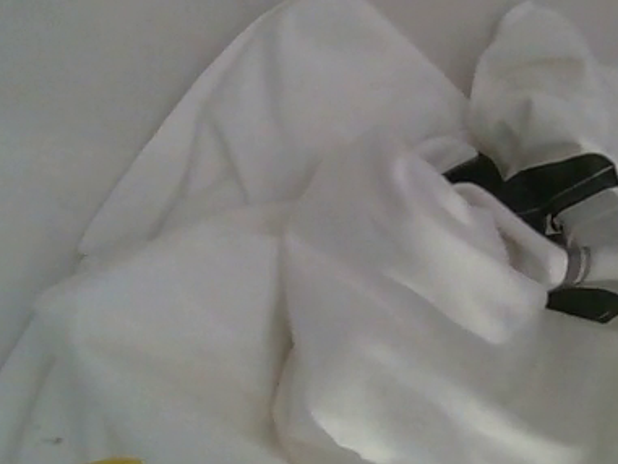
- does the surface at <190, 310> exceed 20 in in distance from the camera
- No
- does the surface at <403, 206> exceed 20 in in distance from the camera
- No
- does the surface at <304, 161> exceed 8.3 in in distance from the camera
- Yes
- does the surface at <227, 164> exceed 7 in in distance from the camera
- Yes
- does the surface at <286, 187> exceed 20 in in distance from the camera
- No
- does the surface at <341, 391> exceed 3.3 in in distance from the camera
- Yes
